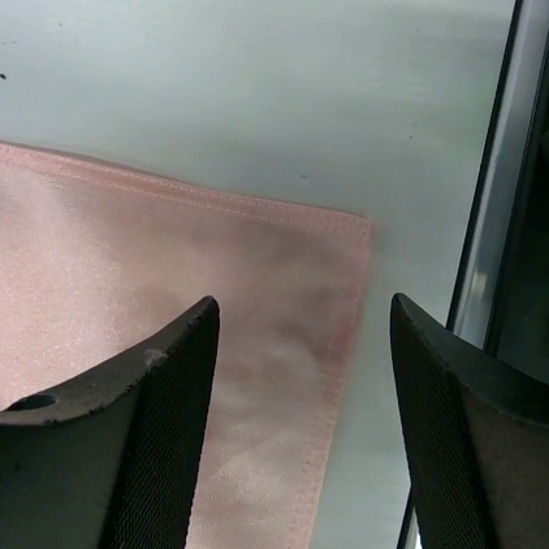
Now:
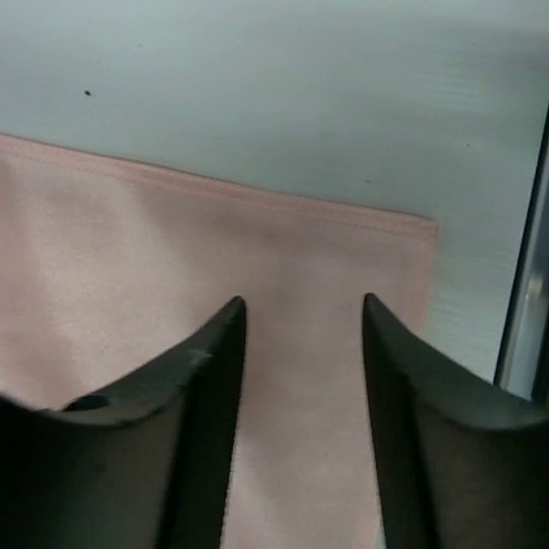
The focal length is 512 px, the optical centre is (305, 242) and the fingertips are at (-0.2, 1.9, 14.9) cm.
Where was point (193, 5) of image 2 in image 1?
out of view
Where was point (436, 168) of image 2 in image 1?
[374, 162]
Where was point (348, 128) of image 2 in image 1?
[283, 118]
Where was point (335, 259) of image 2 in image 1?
[268, 259]
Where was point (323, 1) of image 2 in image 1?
out of view
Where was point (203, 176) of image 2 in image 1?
[128, 169]
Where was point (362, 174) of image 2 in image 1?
[297, 169]
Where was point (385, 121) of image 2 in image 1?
[323, 111]
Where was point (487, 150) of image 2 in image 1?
[429, 142]
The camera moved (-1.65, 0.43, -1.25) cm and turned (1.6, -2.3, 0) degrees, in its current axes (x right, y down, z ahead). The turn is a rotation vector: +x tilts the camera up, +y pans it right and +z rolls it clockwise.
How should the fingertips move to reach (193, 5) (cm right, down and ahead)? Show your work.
Same point in image 1: out of view, so can't triangulate
Estimated depth ≈ 20.7 cm
Right of the camera = (x − centre x) × depth / focal length = (193 − 305) × 20.7 / 512 = -4.5 cm
Down from the camera = (y − centre y) × depth / focal length = (5 − 242) × 20.7 / 512 = -9.6 cm
From the fingertips = (right, down, depth) − fingertips = (-4.5, -9.6, 20.7) − (-0.2, 1.9, 14.9) = (-4.3, -11.5, 5.8) cm
Is that point where the fingertips would close? no
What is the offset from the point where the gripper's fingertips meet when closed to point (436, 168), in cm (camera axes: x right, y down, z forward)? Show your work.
Same point in image 1: (374, 162)
Lens distortion: small
With the camera's turn undone = (374, 162) rotated by (-1.6, 2.3, 0) degrees = (395, 176)
Disparity in x = 395 − 436 = -41 px
Pixels from centre = 395 − 305 = 90 px
Depth = (focal length × move right − pixels from centre × move ahead) / disparity = (512 × (-1.65) − 90 × (-1.25)) / (-41) = (-844.8 − (-112.5)) / (-41) = -732.3 / (-41) = 17.9 cm
Right of the camera = (x − centre x) × depth / focal length = (436 − 305) × 17.9 / 512 = 4.6 cm
Down from the camera = (y − centre y) × depth / focal length = (168 − 242) × 17.9 / 512 = -2.6 cm
From the fingertips = (right, down, depth) − fingertips = (4.6, -2.6, 17.9) − (-0.2, 1.9, 14.9) = (4.8, -4.5, 3.0) cm
Is that point where the fingertips would close? no
